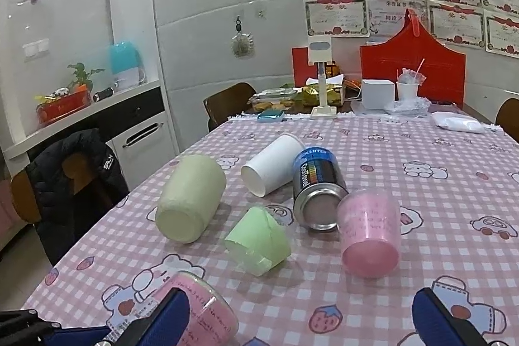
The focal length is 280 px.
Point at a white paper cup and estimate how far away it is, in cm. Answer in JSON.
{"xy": [269, 169], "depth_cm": 38.3}
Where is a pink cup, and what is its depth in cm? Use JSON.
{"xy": [369, 214], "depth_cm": 25.5}
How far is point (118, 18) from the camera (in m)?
1.078
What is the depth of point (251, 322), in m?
0.230
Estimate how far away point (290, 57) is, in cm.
114.4
